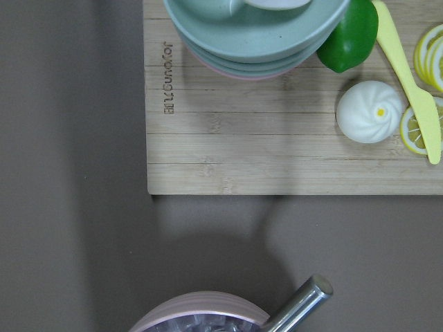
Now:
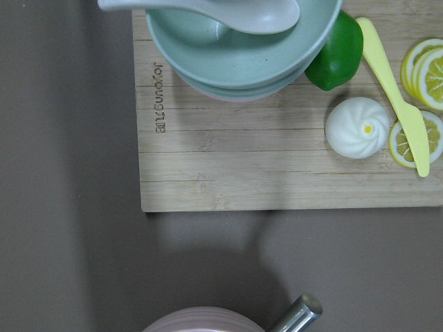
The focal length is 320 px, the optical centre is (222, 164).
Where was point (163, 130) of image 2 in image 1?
[172, 111]
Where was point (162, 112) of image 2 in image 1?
[171, 93]
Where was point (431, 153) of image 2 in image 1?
[442, 140]
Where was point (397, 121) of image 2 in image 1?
[409, 106]
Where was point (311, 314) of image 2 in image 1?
[321, 294]
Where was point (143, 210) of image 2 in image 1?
[149, 193]
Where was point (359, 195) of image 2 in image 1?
[369, 181]
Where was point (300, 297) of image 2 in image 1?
[310, 277]
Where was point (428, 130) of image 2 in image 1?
[440, 117]
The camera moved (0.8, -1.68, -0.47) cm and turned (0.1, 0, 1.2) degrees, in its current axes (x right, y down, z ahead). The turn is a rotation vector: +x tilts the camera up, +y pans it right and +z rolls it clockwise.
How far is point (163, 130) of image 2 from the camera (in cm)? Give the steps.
Match in image 1: (172, 111)
Lens distortion: small
Without the rotation = (172, 111) rotated by (-0.1, 0, -1.2) degrees = (171, 113)
Parallax in y = 113 - 130 = -17 px
Pixels from centre = 113 - 164 = -51 px
Depth = (focal length · move down - pixels from centre · move ahead) / parallax = (320 · (-1.68) - (-51) · (-0.47)) / (-17) = (-537.6 - 23.97) / (-17) = -561.57 / (-17) = 33.0 cm
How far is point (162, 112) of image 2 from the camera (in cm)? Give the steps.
Match in image 1: (171, 93)
Lens distortion: small
Without the rotation = (171, 93) rotated by (-0.1, 0, -1.2) degrees = (170, 95)
Parallax in y = 95 - 112 = -17 px
Pixels from centre = 95 - 164 = -69 px
Depth = (focal length · move down - pixels from centre · move ahead) / parallax = (320 · (-1.68) - (-69) · (-0.47)) / (-17) = (-537.6 - 32.43) / (-17) = -570.03 / (-17) = 33.5 cm
